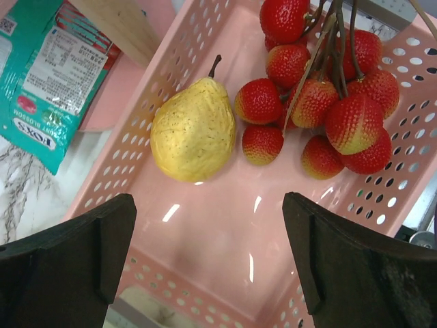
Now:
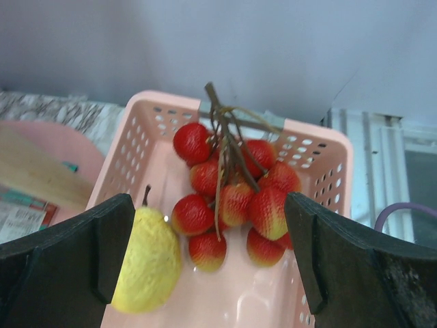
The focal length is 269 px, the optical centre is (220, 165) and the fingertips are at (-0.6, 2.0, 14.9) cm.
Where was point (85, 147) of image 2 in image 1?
out of view
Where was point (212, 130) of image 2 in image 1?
[314, 4]
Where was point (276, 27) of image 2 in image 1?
out of view
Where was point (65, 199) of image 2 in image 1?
[131, 43]
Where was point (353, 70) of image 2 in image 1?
out of view
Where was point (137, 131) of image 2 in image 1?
out of view
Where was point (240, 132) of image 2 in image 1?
[353, 17]
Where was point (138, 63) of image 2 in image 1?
out of view
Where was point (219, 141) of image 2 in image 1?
[322, 19]
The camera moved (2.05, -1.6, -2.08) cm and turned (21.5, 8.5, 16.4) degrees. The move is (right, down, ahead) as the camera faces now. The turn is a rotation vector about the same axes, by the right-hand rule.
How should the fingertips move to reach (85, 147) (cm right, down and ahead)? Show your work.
Match in image 1: out of view, so can't triangulate
Depth by eye ≈ 29.0 cm
Right of the camera ≈ -14.7 cm
Down from the camera ≈ -2.0 cm
Offset = (right, down, depth) − fingertips = (-14.7, -2.0, 29.0) − (-0.6, 2.0, 14.9) = (-14.1, -4.0, 14.1) cm
Between the fingers? no
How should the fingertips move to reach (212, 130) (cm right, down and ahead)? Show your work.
Match in image 1: (314, 4)
Lens distortion: small
With the camera's turn undone = (314, 4) rotated by (-21.5, -8.5, -16.4) degrees = (234, 111)
Shift in x = 234 − 212 = 22 px
Pixels from centre = 234 − 220 = 14 px
Depth = (focal length × move right − pixels from centre × move ahead) / shift = (269 × 2.05 − 14 × (-2.08)) / 22 = (551.45 − (-29.12)) / 22 = 580.57 / 22 = 26.4 cm
Right of the camera = (x − centre x) × depth / focal length = (212 − 220) × 26.4 / 269 = -0.8 cm
Down from the camera = (y − centre y) × depth / focal length = (130 − 165) × 26.4 / 269 = -3.4 cm
Offset = (right, down, depth) − fingertips = (-0.8, -3.4, 26.4) − (-0.6, 2.0, 14.9) = (-0.2, -5.4, 11.5) cm
Between the fingers? no
